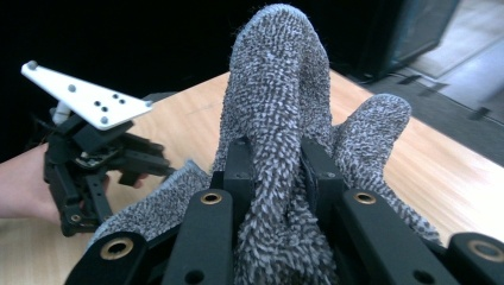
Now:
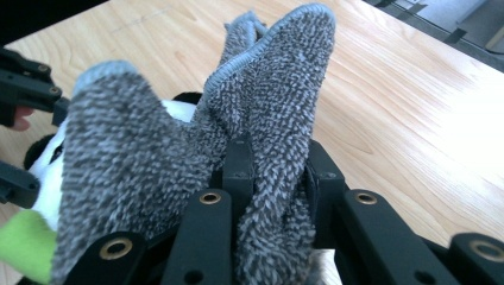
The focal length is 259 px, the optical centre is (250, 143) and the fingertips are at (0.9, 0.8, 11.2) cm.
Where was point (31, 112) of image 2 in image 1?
[146, 176]
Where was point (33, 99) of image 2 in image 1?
[153, 168]
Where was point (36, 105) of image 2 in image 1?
[153, 172]
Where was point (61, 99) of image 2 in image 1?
[169, 168]
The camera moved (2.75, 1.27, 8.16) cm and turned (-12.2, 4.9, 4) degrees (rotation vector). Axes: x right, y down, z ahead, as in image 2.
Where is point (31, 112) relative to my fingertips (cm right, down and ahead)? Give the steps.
Match in image 1: (146, 176)
Lens distortion: small
Corrected for the turn = (146, 176) rotated by (12.2, -4.9, -4) degrees = (121, 129)
Parallax in x = 121 - 31 = 90 px
Pixels from centre = 121 - 250 = -129 px
Depth = (focal length * move right - pixels from centre * move ahead) / parallax = (259 * 2.75 - (-129) * 8.16) / 90 = (712.25 - (-1052.64)) / 90 = 1764.89 / 90 = 19.6 cm
Right of the camera: about -16.8 cm
Down from the camera: about -2.4 cm
Offset = (right, down, depth) - fingertips = (-16.8, -2.4, 19.6) - (0.9, 0.8, 11.2) = (-17.7, -3.2, 8.4) cm
Is that point where the fingertips would close? no
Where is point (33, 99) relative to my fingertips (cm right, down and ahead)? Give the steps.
Match in image 1: (153, 168)
Lens distortion: small
Corrected for the turn = (153, 168) rotated by (12.2, -4.9, -4) degrees = (127, 120)
Parallax in x = 127 - 33 = 94 px
Pixels from centre = 127 - 250 = -123 px
Depth = (focal length * move right - pixels from centre * move ahead) / parallax = (259 * 2.75 - (-123) * 8.16) / 94 = (712.25 - (-1003.68)) / 94 = 1715.93 / 94 = 18.3 cm
Right of the camera: about -15.5 cm
Down from the camera: about -3.1 cm
Offset = (right, down, depth) - fingertips = (-15.5, -3.1, 18.3) - (0.9, 0.8, 11.2) = (-16.4, -3.9, 7.1) cm
Is that point where the fingertips would close? no
